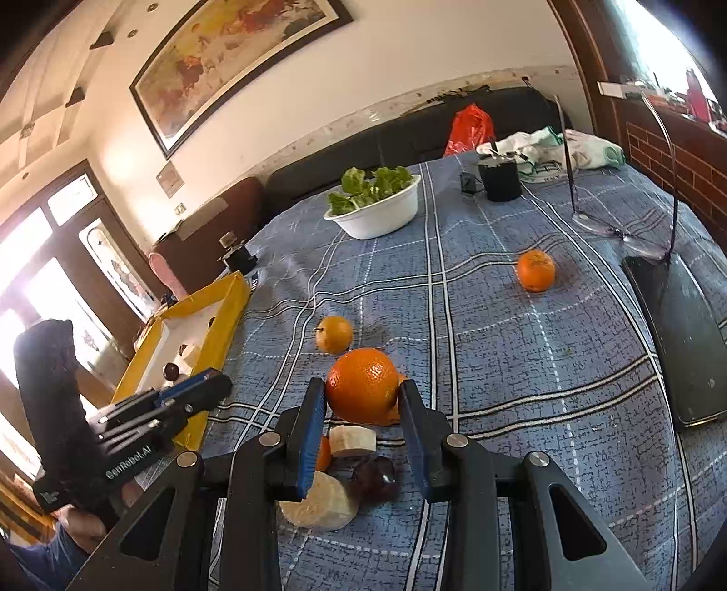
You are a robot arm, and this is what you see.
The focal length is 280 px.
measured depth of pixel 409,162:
1299 mm.
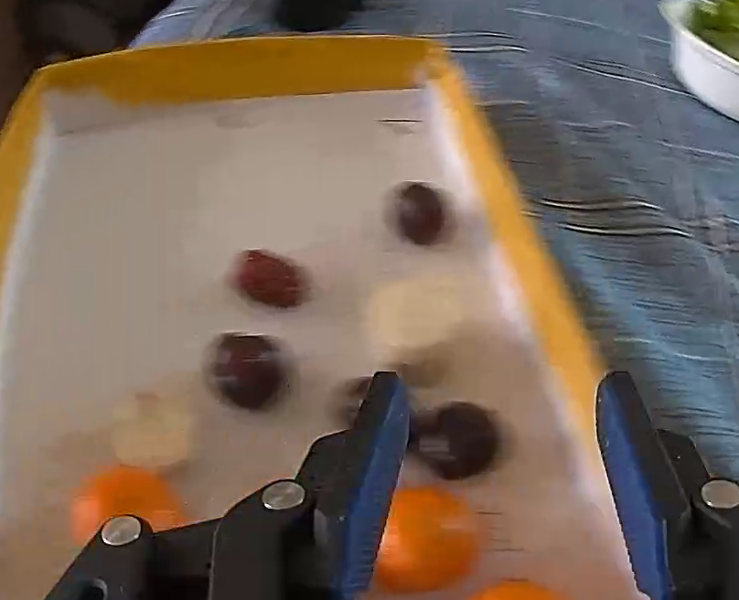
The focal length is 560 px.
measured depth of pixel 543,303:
204 mm.
